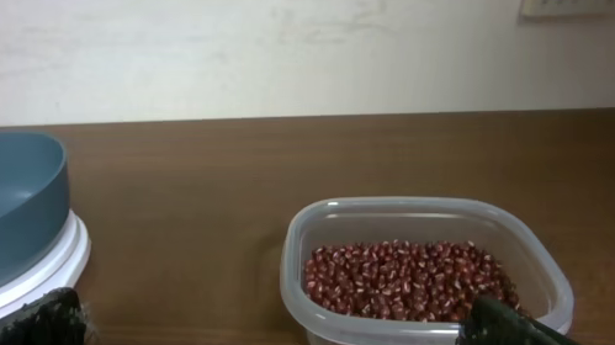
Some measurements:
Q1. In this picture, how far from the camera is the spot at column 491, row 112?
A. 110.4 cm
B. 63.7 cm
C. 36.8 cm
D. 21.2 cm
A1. B

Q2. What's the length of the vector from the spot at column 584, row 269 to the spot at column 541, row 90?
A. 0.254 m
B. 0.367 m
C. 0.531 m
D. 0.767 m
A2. B

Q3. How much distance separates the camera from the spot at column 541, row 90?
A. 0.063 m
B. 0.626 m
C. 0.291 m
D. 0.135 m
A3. B

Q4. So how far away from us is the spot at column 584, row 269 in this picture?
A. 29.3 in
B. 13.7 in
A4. B

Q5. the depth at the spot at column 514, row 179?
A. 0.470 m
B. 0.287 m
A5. A

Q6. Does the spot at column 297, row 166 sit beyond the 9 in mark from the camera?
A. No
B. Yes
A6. B

